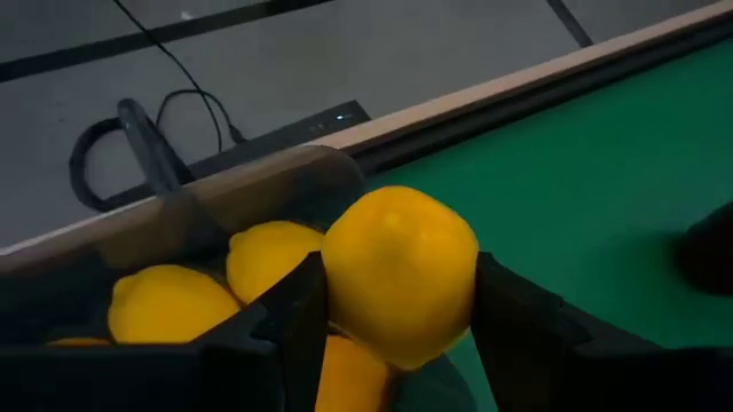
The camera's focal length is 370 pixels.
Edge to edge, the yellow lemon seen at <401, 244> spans 4.3 cm.
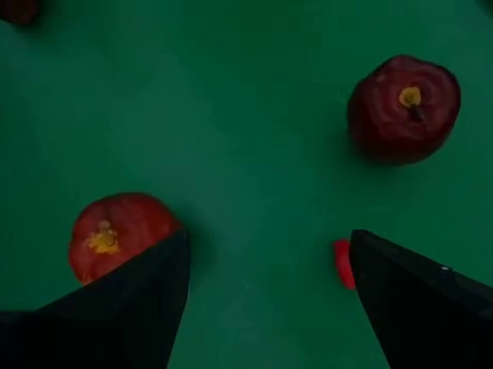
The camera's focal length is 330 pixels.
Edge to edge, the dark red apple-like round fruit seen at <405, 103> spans 6.4 cm.
